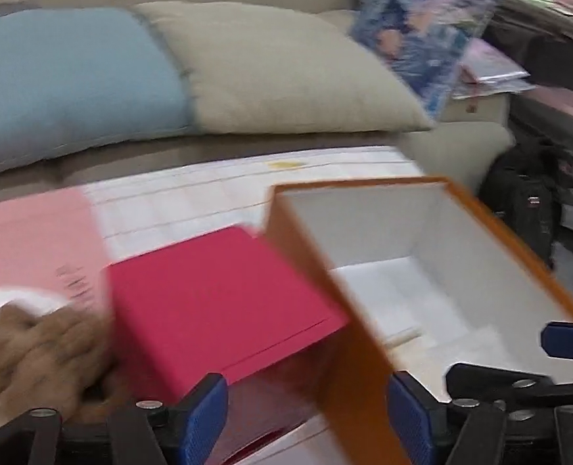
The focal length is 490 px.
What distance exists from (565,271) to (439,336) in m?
1.126

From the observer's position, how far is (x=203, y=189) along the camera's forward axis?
0.595 meters

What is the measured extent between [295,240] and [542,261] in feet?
2.894

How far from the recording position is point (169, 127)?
2.149ft

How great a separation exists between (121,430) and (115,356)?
0.264m

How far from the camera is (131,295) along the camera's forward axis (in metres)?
0.287

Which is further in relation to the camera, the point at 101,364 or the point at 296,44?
the point at 296,44

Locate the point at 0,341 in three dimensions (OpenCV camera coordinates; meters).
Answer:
(-0.179, 0.065, 0.264)

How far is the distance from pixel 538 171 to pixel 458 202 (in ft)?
2.363

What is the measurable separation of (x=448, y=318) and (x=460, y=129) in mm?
640

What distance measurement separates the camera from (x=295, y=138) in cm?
76.9

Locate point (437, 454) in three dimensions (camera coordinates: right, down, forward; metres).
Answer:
(0.032, 0.047, 0.093)

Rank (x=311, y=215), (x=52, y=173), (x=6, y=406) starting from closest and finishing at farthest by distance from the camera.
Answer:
1. (x=6, y=406)
2. (x=311, y=215)
3. (x=52, y=173)

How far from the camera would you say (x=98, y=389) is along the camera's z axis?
0.317m

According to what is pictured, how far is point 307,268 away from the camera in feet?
1.215

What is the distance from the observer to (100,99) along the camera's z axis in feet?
1.938

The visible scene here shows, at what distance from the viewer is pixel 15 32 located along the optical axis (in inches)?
24.96

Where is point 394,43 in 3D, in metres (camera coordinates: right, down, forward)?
(0.224, -0.403, 0.969)

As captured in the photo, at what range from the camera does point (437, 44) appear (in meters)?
0.915

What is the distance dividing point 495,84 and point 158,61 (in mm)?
754

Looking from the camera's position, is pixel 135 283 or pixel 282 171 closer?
pixel 135 283

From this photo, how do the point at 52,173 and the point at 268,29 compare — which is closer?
the point at 52,173

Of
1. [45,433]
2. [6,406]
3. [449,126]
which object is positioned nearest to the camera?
[45,433]
